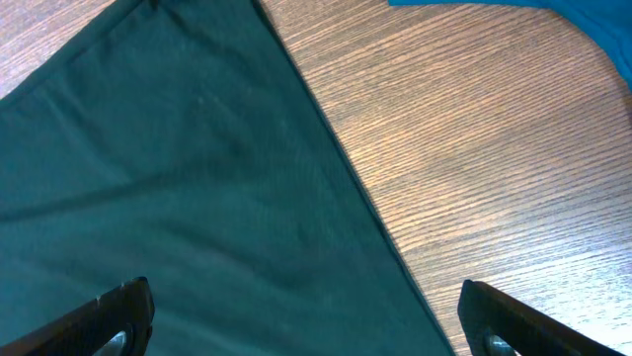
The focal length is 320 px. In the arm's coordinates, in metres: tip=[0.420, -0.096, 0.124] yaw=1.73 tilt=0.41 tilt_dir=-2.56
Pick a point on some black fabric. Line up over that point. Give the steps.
Black fabric: pixel (179, 179)
Going straight down, the gripper lands at: (347, 216)
Error right in the image ≈ -0.132 m
Error up in the image ≈ 0.023 m
Image right, in the arm's axes = (cos(yaw), sin(yaw)) = (cos(1.73), sin(1.73)) = (-0.159, 0.987)
Image up, in the arm's axes = (-sin(yaw), cos(yaw)) = (-0.987, -0.159)
Move = error right × image right + error up × image up = -0.132 × (-0.159, 0.987) + 0.023 × (-0.987, -0.159) = (-0.002, -0.134) m
Target = tip + move = (0.420, -0.096) + (-0.002, -0.134) = (0.418, -0.230) m
Length of the move = √((-0.002)² + (-0.134)²) = 0.134 m
Lined up already (within 0.02 m)? 0.134 ≥ 0.02, so no
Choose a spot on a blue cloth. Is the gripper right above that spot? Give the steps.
Blue cloth: pixel (602, 18)
Going straight down, the gripper lands at: (347, 216)
Error right in the image ≈ 0.145 m
Error up in the image ≈ 0.122 m
Image right, in the arm's axes = (cos(yaw), sin(yaw)) = (cos(1.73), sin(1.73)) = (-0.159, 0.987)
Image up, in the arm's axes = (-sin(yaw), cos(yaw)) = (-0.987, -0.159)
Move = error right × image right + error up × image up = 0.145 × (-0.159, 0.987) + 0.122 × (-0.987, -0.159) = (-0.143, 0.124) m
Target = tip + move = (0.420, -0.096) + (-0.143, 0.124) = (0.277, 0.028) m
Length of the move = √((-0.143)² + 0.124²) = 0.189 m
Lined up (within 0.02 m)? 0.189 ≥ 0.02, so no
